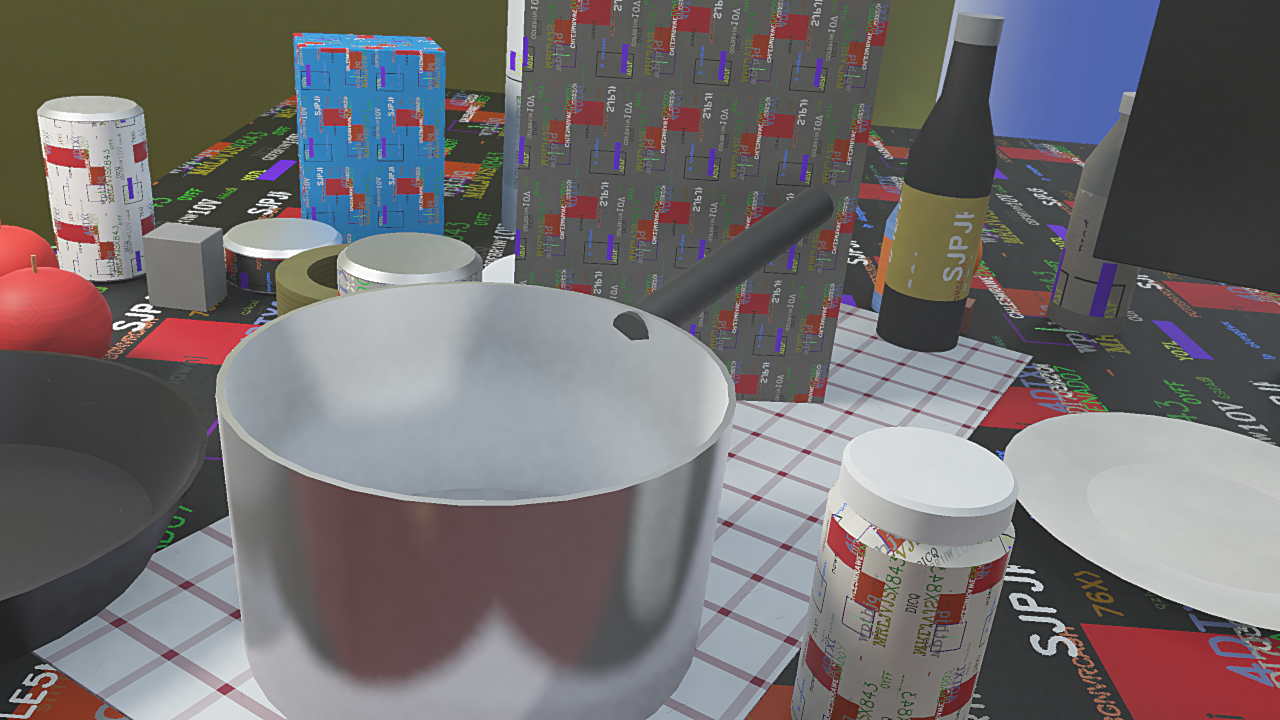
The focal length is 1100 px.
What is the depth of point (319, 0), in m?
3.031
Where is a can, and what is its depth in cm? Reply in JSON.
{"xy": [269, 248], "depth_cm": 77.7}
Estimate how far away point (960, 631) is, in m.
0.374
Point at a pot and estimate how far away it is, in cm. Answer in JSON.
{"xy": [483, 428], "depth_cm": 55.1}
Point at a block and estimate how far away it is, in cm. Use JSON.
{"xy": [185, 267], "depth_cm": 73.9}
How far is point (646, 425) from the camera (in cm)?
51.8
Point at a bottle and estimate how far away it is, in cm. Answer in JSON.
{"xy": [944, 199], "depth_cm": 74.6}
